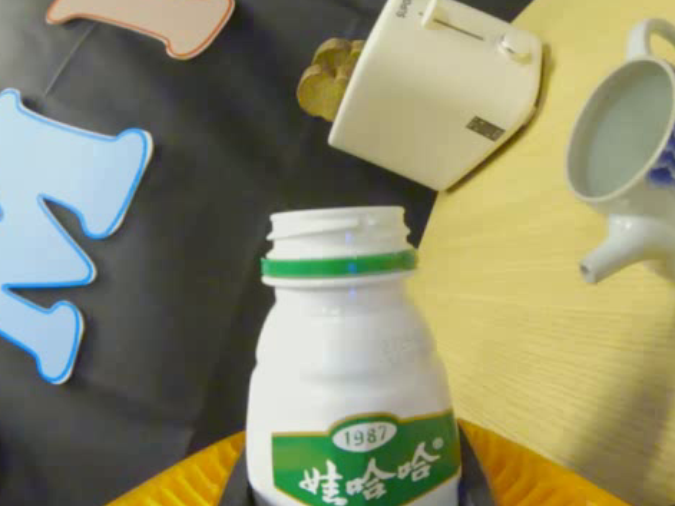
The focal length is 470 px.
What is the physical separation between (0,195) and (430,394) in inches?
25.22

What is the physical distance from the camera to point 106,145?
0.537 m

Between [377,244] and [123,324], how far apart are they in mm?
517

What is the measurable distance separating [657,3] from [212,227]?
1.760 feet

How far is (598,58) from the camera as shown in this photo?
11.47 inches

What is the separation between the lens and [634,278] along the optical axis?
185mm

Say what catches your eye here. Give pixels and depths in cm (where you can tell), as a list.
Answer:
- capless white water bottle (353, 426)
- white toaster (433, 83): 34.9 cm

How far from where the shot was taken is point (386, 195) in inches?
23.70

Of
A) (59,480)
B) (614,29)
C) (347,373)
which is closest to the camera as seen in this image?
(347,373)

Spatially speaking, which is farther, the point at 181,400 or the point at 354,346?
the point at 181,400

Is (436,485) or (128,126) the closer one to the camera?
(436,485)

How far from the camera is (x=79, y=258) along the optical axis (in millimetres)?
521

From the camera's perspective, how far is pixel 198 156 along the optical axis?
1.836 feet

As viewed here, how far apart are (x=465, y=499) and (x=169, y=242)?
0.513m

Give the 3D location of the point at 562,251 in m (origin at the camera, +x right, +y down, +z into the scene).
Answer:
(0.140, 0.000, 0.262)

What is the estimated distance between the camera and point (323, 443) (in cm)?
9.5

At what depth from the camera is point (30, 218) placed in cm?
51.0

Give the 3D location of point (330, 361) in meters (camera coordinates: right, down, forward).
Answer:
(-0.002, 0.028, 0.100)
